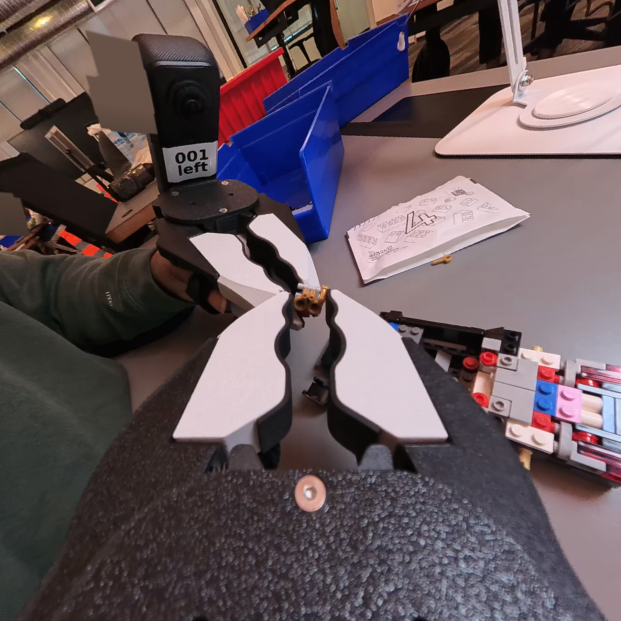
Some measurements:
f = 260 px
Farther one, the spot at column 35, row 309 or the spot at column 419, row 35?
=> spot at column 419, row 35
Between the spot at column 239, row 71 and the spot at column 299, row 438, which is nearer the lens?
=> spot at column 299, row 438
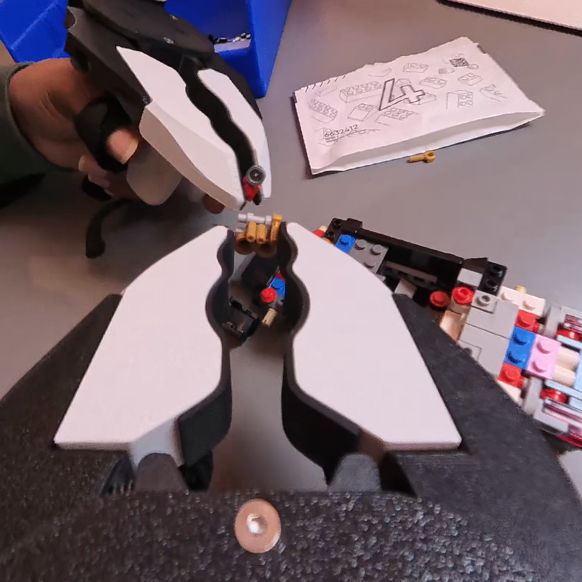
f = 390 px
Farther one, the spot at column 155, row 428 or the spot at column 495, row 367?
=> spot at column 495, row 367
Between the spot at column 11, row 321 and the spot at column 188, row 407, which is nearer the lens?
=> spot at column 188, row 407
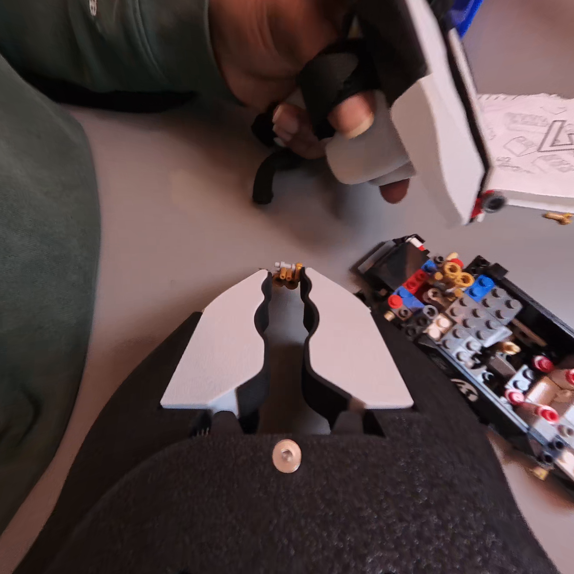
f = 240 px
Farther one, the spot at column 62, row 573 or the spot at column 486, row 230?
=> spot at column 486, row 230
Between the spot at column 446, row 9 and the spot at column 160, row 181, which is nearer the lens?
=> spot at column 446, row 9
